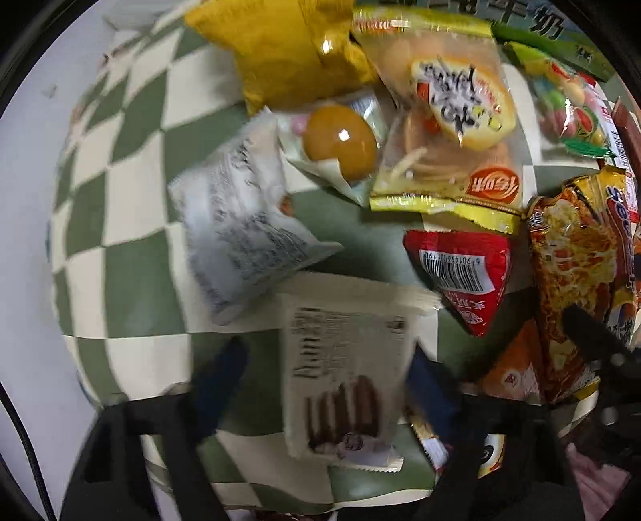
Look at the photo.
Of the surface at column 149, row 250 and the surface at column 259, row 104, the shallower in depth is the surface at column 259, row 104.
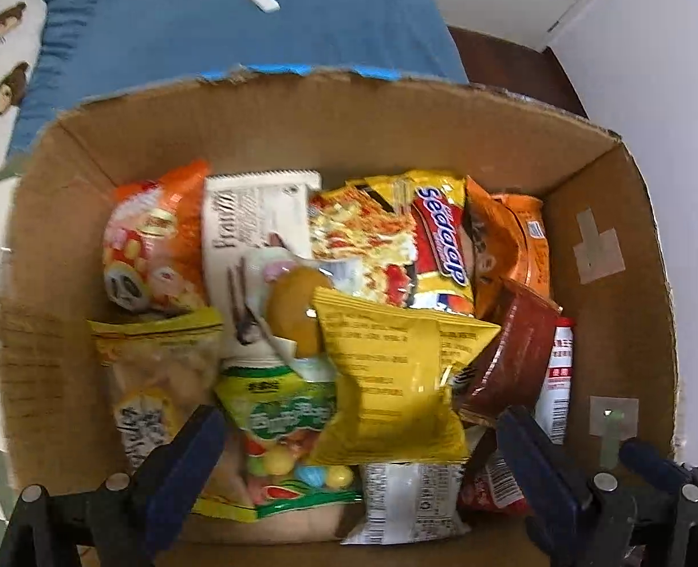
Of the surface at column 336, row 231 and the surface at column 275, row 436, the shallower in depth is the surface at column 275, row 436.
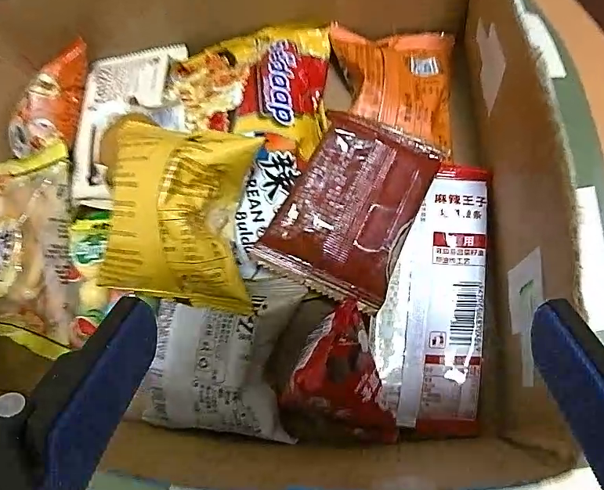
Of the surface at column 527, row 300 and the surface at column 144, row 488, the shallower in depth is the surface at column 527, row 300.
